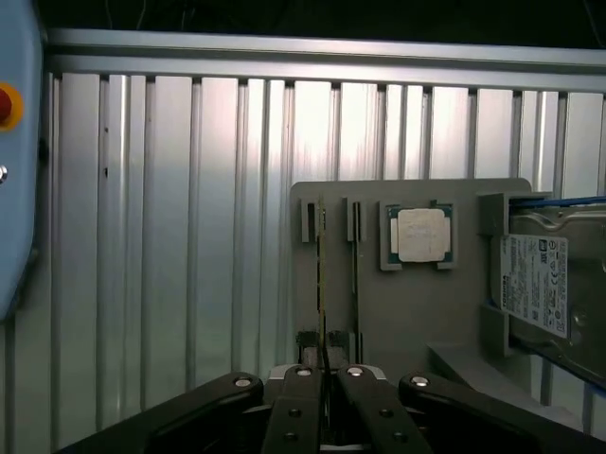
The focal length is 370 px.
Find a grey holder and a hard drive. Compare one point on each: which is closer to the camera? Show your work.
Grey holder: pixel (417, 313), depth ~ 31.9 cm
Hard drive: pixel (535, 285), depth ~ 25.3 cm
Comparison: 25.3 < 31.9
Closer: hard drive
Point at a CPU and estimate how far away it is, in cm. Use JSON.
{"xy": [421, 234], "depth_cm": 30.4}
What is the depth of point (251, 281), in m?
0.32
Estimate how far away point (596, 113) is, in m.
0.32
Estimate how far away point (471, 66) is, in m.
0.33
